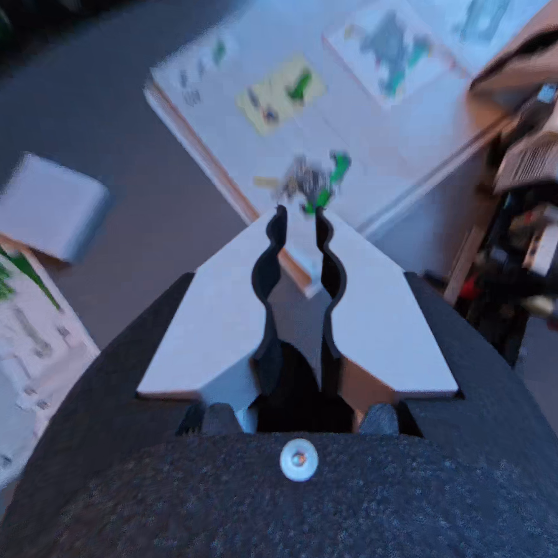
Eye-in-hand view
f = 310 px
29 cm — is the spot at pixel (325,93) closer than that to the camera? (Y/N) Y
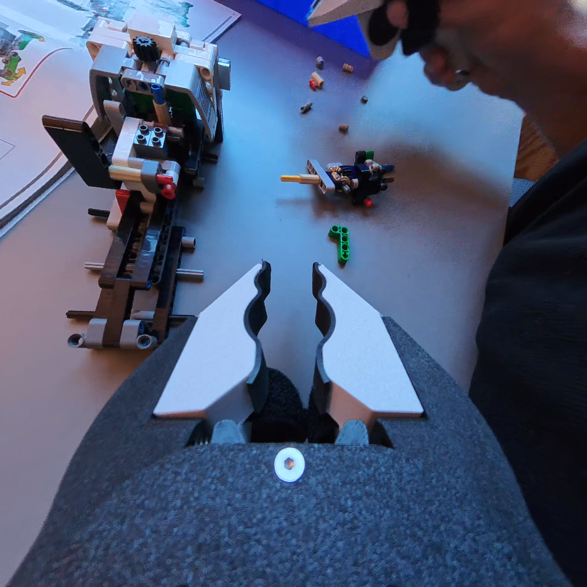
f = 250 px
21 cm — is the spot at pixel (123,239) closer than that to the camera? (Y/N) Y
